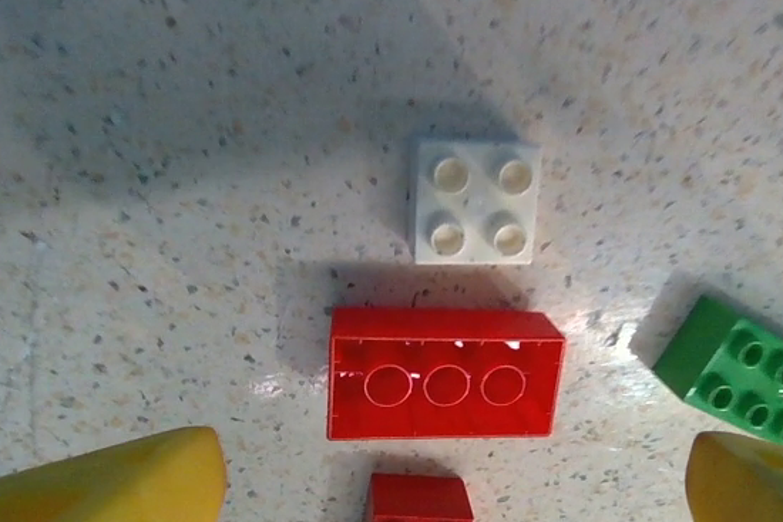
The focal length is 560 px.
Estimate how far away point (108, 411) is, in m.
0.16
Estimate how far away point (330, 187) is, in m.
0.15
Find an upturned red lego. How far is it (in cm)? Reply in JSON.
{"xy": [446, 373], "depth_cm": 15.6}
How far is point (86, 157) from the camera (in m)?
0.14
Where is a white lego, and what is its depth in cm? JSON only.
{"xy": [474, 201], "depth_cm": 14.0}
